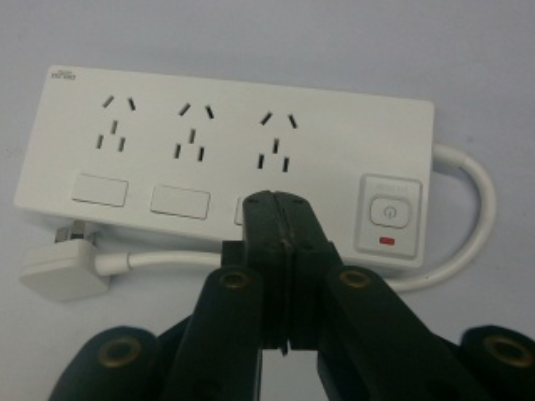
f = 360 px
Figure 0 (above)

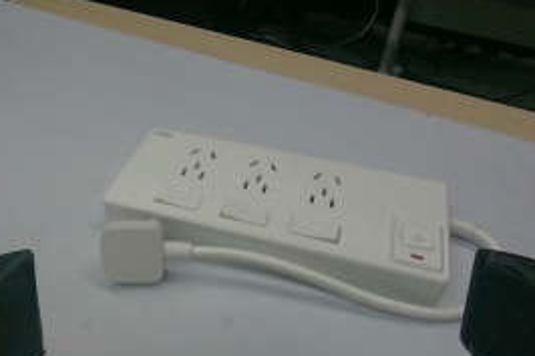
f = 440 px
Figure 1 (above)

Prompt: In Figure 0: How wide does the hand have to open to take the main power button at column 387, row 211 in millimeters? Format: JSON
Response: {"value_mm": 18}

